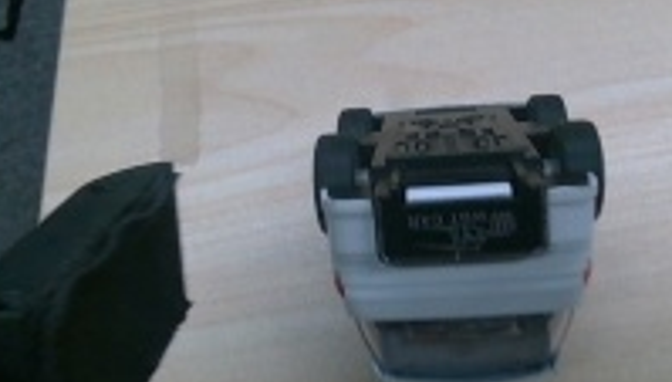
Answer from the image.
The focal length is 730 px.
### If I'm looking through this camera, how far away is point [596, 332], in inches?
I'd estimate 5.4 in.

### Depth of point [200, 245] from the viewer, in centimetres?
The camera is 15.9 cm from point [200, 245].

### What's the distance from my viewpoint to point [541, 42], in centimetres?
About 17.2 cm.

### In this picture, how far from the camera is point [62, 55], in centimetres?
Approximately 19.2 cm.

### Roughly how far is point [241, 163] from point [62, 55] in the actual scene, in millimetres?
Roughly 61 mm in a straight line.

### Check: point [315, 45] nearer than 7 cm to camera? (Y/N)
N

